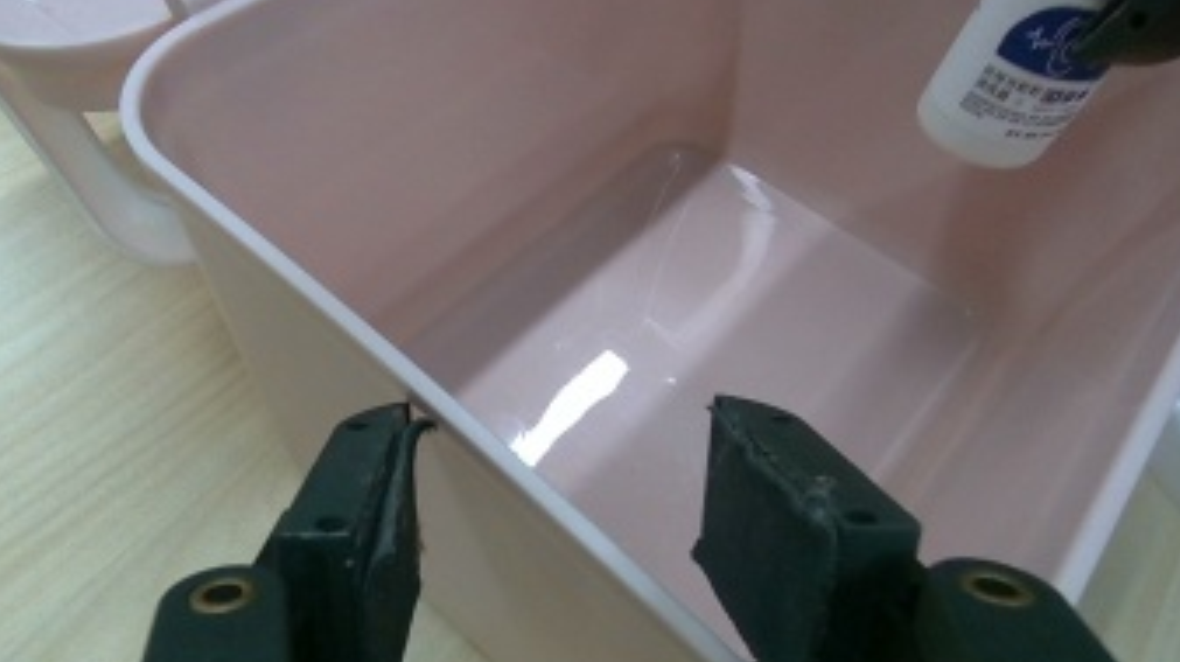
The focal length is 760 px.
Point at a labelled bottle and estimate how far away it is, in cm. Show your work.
Pixel: (1006, 71)
Edge pixels: (963, 26), (1082, 106)
Span in pixels = sqrt((1082 - 963)^2 + (106 - 26)^2) = 143 px
Real span: about 3.1 cm
Depth = focal length * real span / span in pixels = 760 * 3.1 / 143 = 16.5 cm
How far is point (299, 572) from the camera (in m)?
0.07
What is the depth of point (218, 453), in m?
0.23
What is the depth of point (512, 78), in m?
0.23
